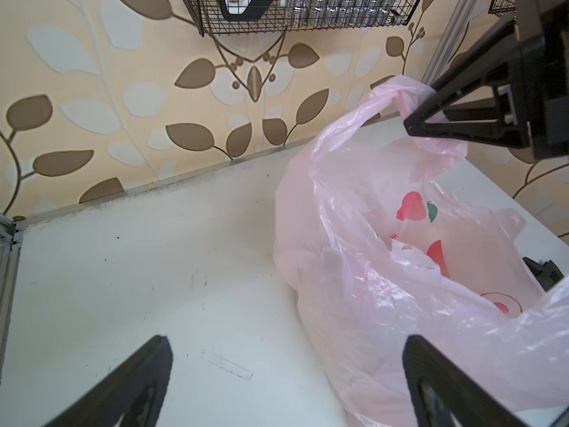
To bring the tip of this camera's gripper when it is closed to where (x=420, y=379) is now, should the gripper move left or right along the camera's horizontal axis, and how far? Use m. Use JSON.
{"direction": "right", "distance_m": 0.046}

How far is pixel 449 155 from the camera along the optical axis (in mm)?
237

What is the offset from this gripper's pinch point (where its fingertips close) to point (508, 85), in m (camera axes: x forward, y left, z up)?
(0.065, -0.152, 0.133)

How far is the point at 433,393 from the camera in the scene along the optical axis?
77 mm

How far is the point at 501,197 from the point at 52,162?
3.415 ft

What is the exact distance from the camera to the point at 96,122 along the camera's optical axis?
1.541 ft

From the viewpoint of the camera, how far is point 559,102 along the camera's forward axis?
141mm

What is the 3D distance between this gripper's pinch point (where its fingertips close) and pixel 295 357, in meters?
0.35

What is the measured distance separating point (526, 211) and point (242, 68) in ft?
2.51

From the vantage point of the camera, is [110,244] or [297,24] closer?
[297,24]

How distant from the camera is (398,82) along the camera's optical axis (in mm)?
211

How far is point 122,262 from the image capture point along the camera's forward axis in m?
0.48

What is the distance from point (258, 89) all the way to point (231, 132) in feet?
0.39

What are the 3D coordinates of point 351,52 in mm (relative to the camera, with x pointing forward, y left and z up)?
(595, -169, 379)

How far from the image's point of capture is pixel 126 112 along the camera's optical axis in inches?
18.87

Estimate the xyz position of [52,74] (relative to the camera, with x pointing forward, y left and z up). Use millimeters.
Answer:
(395, 377, 212)

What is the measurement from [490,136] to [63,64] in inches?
22.99

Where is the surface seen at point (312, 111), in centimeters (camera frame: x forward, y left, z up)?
(67.4, -8.1, 27.0)

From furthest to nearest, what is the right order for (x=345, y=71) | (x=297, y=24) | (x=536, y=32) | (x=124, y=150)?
1. (x=345, y=71)
2. (x=124, y=150)
3. (x=297, y=24)
4. (x=536, y=32)

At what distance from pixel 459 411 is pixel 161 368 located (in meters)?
0.10

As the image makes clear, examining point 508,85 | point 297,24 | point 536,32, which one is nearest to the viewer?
point 536,32

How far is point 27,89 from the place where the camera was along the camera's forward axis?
1.298 ft

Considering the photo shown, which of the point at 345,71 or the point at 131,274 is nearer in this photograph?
the point at 131,274

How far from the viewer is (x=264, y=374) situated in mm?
383

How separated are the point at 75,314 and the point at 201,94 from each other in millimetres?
455

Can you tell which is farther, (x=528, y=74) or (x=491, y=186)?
(x=491, y=186)

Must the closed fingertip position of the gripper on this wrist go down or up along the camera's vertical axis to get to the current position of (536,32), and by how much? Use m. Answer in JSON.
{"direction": "up", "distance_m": 0.150}
